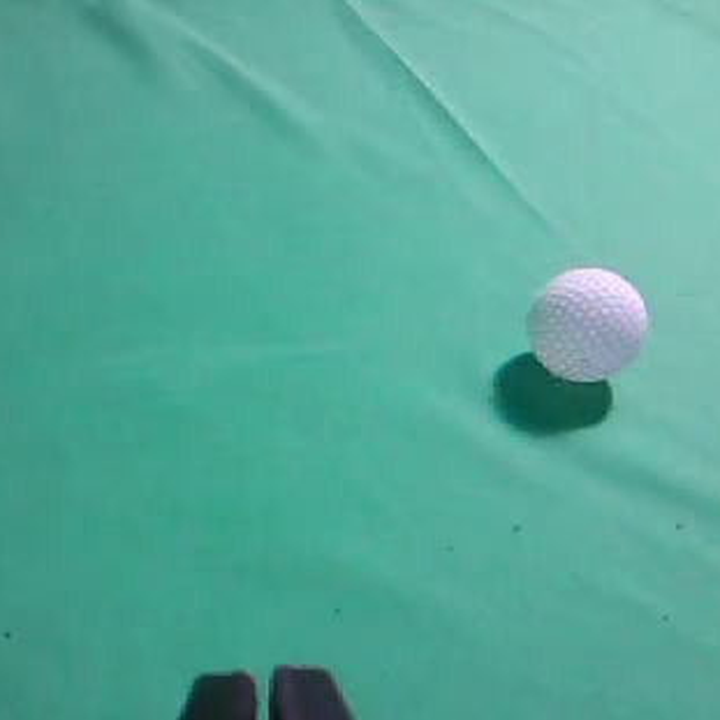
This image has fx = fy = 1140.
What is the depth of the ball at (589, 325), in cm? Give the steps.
Real span ≈ 3.9 cm
Endpoints: (529, 325), (647, 325)
Apparent span = 647 − 529 = 118 px
Distance = focal length × real span / apparent span = 1140 × 3.9 / 118 = 37.7 cm
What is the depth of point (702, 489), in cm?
37.4
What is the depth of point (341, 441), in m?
0.376
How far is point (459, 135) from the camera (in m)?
0.551
